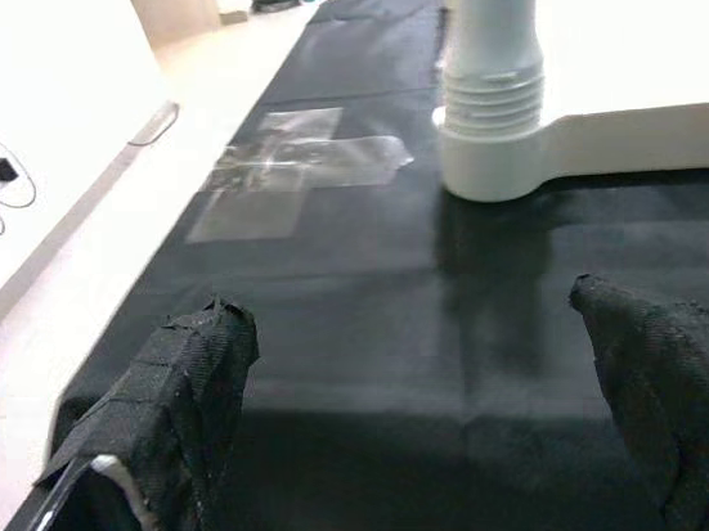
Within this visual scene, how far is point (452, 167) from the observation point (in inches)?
9.32

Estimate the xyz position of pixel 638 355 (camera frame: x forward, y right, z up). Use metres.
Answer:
(0.079, 0.044, -0.014)

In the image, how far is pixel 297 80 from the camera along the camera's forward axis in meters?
0.423

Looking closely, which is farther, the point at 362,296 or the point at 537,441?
the point at 362,296

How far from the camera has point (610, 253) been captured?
0.206m

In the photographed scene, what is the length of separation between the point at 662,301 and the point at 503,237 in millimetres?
151

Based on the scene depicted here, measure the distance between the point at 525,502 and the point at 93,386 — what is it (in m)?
0.160

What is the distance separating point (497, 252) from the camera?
0.220m

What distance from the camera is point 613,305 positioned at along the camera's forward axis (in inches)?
3.41

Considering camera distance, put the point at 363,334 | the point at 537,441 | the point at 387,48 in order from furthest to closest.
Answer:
the point at 387,48
the point at 363,334
the point at 537,441

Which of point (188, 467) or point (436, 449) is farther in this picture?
point (436, 449)

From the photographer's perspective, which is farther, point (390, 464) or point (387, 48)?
point (387, 48)

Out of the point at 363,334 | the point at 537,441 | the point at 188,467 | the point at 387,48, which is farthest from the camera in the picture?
the point at 387,48

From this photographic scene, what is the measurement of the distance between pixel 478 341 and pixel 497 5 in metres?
0.128

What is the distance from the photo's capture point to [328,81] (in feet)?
1.339

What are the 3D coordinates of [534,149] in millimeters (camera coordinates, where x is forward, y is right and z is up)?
(225, 80, 51)

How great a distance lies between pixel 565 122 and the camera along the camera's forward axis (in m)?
0.224

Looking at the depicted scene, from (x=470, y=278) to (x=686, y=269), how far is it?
82 millimetres

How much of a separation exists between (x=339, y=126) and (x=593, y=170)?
16.7 centimetres

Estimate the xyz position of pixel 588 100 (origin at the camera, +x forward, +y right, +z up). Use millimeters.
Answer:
(229, 106, 75)

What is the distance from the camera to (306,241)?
0.251m

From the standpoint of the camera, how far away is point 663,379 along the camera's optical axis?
7.3 centimetres

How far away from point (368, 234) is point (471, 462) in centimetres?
11.9
